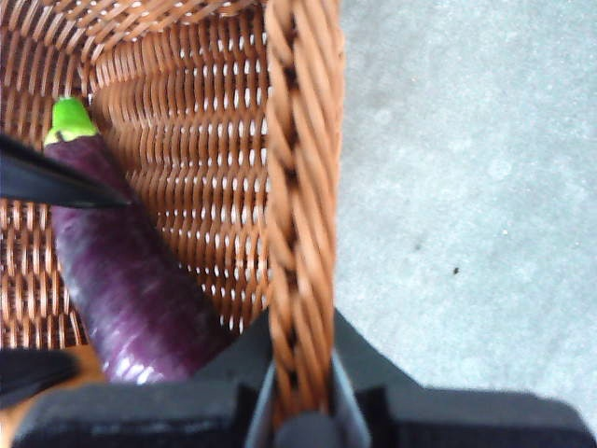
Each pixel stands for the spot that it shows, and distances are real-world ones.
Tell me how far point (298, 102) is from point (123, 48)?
0.547 feet

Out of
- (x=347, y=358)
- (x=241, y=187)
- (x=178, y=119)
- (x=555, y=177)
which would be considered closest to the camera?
(x=347, y=358)

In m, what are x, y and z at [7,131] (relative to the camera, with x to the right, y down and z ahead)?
(-0.148, -0.046, 0.209)

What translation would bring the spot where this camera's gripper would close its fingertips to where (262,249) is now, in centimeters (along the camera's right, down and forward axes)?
(-1.7, -1.5, 3.2)

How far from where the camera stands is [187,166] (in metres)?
0.188

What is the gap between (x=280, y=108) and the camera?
87 millimetres

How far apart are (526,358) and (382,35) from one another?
0.201 m

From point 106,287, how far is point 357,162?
0.524 ft

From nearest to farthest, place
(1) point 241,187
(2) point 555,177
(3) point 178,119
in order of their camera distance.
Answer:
(1) point 241,187, (3) point 178,119, (2) point 555,177

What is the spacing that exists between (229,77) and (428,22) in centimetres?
13.6

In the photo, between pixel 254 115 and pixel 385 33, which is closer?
pixel 254 115

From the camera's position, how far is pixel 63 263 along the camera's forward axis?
0.611ft

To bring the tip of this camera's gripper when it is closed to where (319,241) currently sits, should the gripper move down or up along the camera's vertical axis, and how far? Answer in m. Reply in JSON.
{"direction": "up", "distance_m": 0.022}

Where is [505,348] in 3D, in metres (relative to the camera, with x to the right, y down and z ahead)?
(0.104, 0.066, 0.221)

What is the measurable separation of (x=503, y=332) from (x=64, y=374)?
0.680ft

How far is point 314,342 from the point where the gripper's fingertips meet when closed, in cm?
4.5

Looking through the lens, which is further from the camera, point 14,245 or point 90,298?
point 14,245

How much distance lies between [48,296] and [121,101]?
0.107 meters

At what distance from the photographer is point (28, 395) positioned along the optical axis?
0.523ft

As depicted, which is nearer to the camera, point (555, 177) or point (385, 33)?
point (555, 177)

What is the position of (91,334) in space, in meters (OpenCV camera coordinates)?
(-0.087, 0.045, 0.171)

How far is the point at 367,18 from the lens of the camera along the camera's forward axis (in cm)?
26.6

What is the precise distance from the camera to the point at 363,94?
0.867 ft

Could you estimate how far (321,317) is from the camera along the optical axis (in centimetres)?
8.9

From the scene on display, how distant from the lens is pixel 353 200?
0.264 metres

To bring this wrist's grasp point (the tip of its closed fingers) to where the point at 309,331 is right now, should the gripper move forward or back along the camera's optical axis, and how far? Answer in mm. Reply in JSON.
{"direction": "back", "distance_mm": 46}

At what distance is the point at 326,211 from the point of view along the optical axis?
8.8cm
